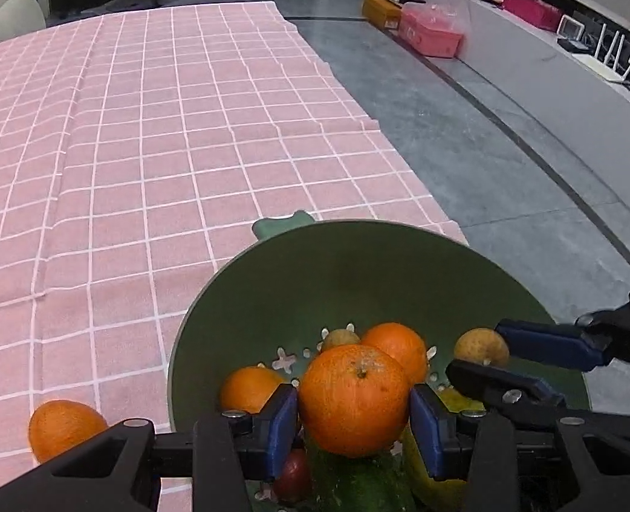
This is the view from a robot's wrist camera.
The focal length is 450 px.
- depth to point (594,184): 1.266 m
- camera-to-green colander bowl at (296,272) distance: 0.247 m
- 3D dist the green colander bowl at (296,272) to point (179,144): 0.250 m
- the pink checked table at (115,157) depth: 0.402 m
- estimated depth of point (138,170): 0.392 m
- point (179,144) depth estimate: 0.426 m
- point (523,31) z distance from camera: 1.468 m
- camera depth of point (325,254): 0.251 m
